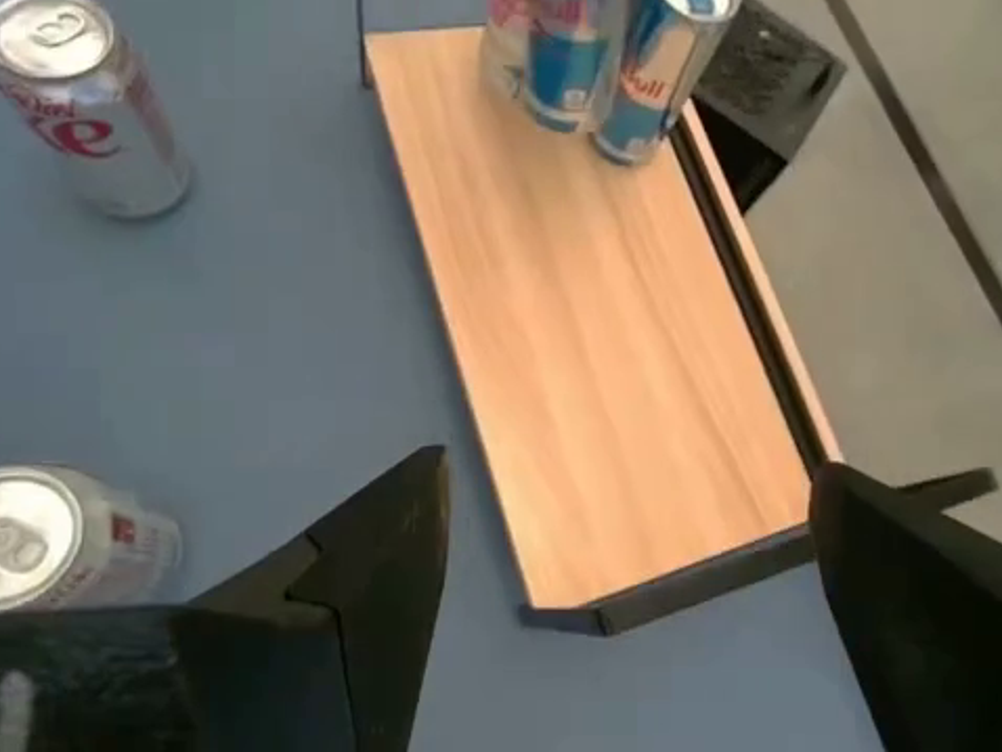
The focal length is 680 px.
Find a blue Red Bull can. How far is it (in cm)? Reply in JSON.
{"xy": [550, 101], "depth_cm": 40.3}
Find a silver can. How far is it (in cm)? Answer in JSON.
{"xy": [70, 72], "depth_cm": 32.0}
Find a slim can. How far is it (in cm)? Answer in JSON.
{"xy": [669, 61], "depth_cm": 39.1}
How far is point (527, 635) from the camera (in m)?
0.41
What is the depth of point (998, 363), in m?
1.63
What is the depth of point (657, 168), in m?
0.48
